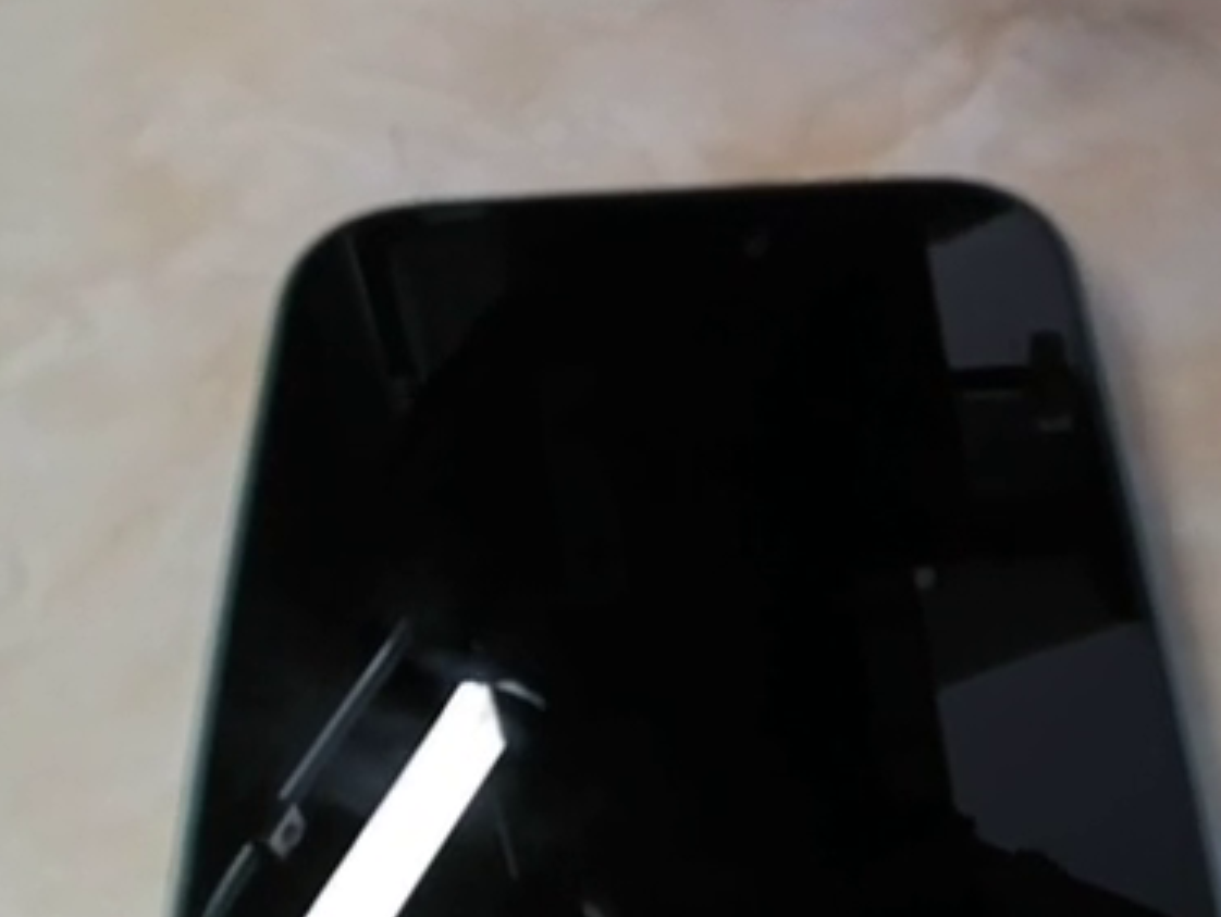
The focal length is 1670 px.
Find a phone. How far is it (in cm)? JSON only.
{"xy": [697, 788], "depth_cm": 11.7}
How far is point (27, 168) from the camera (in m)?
0.175
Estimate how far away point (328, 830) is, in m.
0.115
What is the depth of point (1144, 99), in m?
0.176
